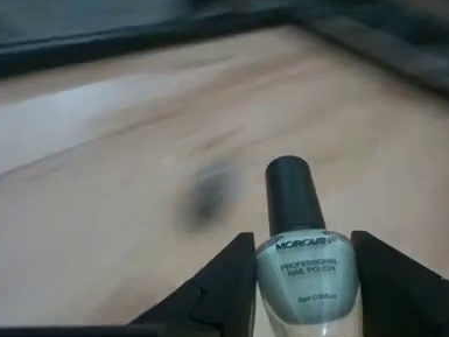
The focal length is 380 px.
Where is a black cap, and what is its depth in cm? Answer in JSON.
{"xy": [294, 206], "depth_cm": 11.3}
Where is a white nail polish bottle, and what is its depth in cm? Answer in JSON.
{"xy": [309, 286], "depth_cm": 9.3}
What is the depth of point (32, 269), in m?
0.179
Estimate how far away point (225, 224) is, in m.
0.240
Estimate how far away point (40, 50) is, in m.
0.306
